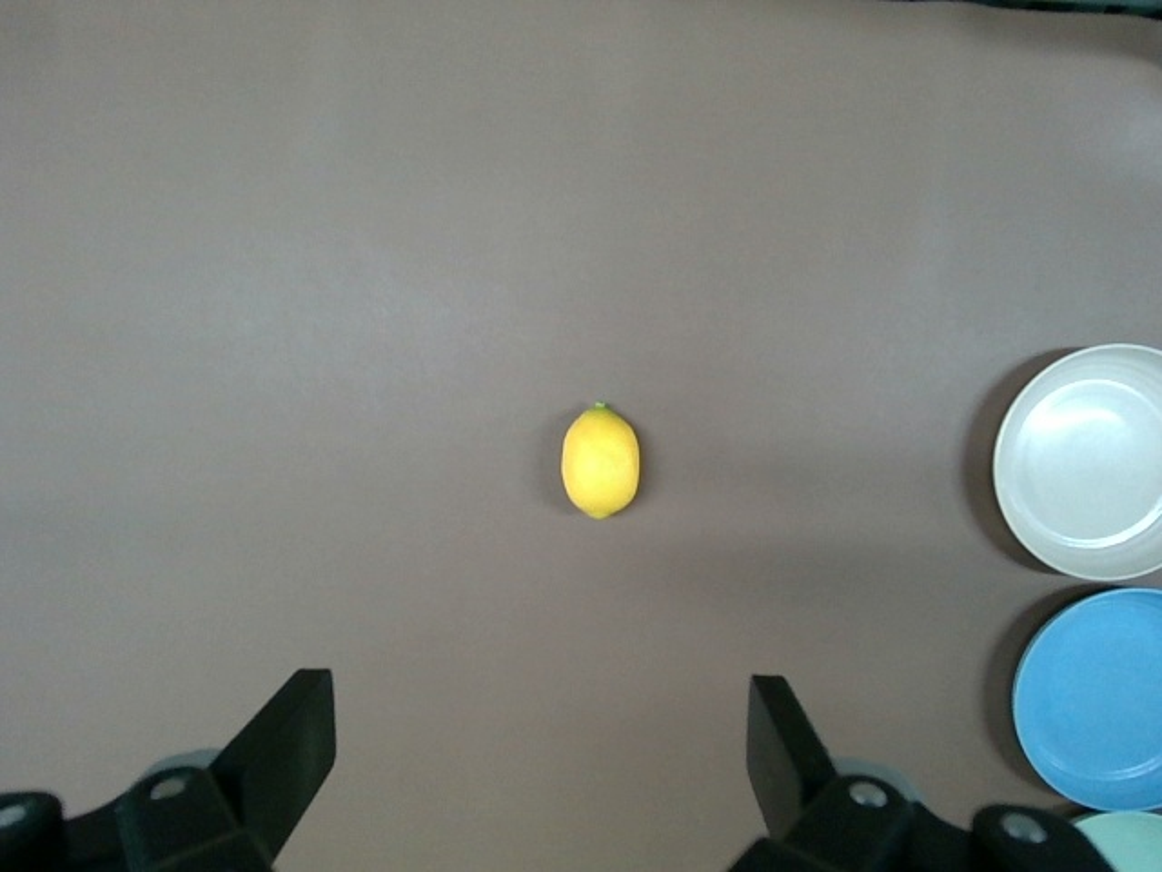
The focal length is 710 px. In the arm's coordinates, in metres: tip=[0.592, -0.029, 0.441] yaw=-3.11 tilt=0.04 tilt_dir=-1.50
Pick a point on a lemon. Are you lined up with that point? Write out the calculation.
Lemon: at (600, 453)
Going straight down, the gripper lands at: (575, 500)
Error right in the image ≈ 0.019 m
Error up in the image ≈ 0.038 m
Image right, in the arm's axes = (cos(yaw), sin(yaw)) = (cos(-3.11), sin(-3.11)) = (-1.000, -0.032)
Image up, in the arm's axes = (-sin(yaw), cos(yaw)) = (0.032, -1.000)
Move = error right × image right + error up × image up = 0.019 × (-1.000, -0.032) + 0.038 × (0.032, -1.000) = (-0.018, -0.039) m
Target = tip + move = (0.592, -0.029) + (-0.018, -0.039) = (0.574, -0.068) m
Length of the move = √((-0.018)² + (-0.039)²) = 0.043 m
Lined up (within 0.02 m)? 0.043 ≥ 0.02, so no
